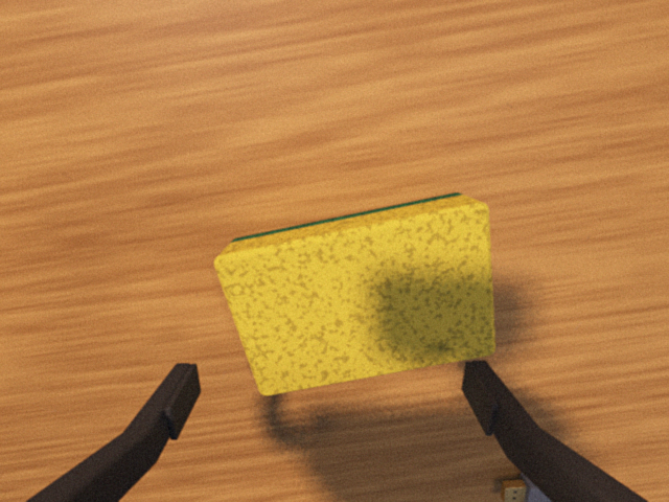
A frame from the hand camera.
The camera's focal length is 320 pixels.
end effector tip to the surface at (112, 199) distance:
5 in
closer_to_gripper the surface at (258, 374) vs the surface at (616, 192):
The surface at (258, 374)
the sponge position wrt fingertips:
Right 0 in / up 1 in / forward 1 in
